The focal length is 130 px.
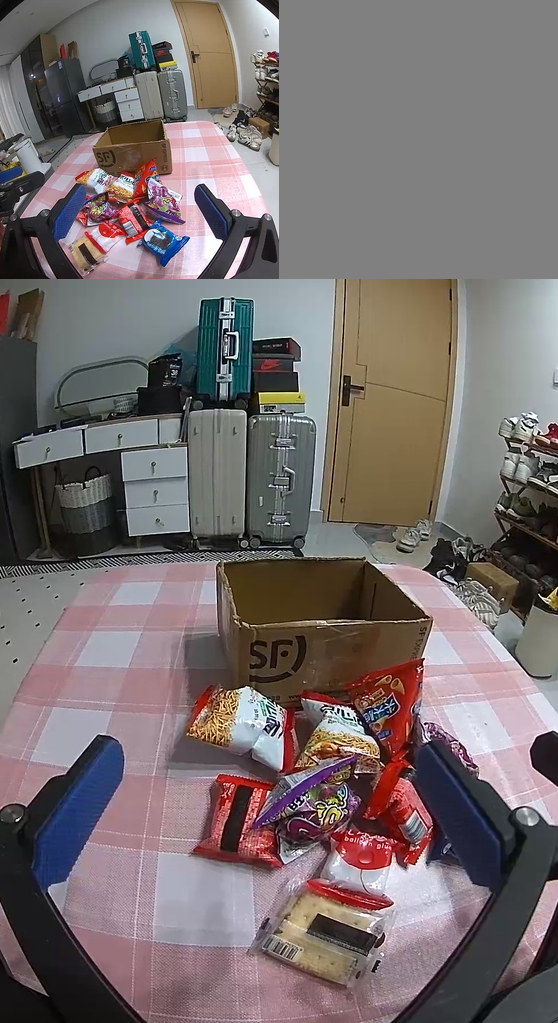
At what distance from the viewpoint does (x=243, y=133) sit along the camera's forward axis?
118.5 cm

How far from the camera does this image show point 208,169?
0.324 m

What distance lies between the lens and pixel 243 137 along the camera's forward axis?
1100mm

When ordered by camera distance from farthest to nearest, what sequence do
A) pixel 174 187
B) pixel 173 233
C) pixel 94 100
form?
pixel 94 100 → pixel 174 187 → pixel 173 233

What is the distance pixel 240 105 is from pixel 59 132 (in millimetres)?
3869

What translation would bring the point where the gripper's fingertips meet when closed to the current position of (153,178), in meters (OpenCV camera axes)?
(0.028, 0.037, 0.145)

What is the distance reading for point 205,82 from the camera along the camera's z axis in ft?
7.149

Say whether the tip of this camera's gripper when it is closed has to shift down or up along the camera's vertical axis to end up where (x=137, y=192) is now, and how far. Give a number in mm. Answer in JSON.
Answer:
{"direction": "down", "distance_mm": 64}

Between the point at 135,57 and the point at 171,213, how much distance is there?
212.2 cm

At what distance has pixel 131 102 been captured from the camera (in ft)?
6.769

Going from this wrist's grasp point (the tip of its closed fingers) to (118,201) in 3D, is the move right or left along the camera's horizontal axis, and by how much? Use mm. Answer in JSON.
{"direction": "left", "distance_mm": 47}

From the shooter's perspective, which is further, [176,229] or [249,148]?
[249,148]

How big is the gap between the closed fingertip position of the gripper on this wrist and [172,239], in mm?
134

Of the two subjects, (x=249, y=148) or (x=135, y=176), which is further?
(x=249, y=148)

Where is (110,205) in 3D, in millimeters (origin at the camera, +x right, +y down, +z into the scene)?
(-61, 136, 245)

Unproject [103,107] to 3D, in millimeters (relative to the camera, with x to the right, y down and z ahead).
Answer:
(-590, -530, 2107)

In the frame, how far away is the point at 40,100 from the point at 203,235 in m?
3.188

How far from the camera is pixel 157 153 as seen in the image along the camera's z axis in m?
0.317

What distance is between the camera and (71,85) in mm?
1975

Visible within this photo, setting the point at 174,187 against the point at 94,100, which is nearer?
the point at 174,187

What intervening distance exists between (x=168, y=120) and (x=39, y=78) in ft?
9.032

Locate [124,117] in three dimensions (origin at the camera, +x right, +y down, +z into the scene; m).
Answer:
(-0.254, -0.372, 2.199)

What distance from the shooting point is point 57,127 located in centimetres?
242.0

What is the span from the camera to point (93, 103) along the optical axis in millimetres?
2267

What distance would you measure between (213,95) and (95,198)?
2.769 metres

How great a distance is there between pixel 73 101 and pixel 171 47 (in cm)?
196.7

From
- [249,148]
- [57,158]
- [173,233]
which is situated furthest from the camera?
[57,158]
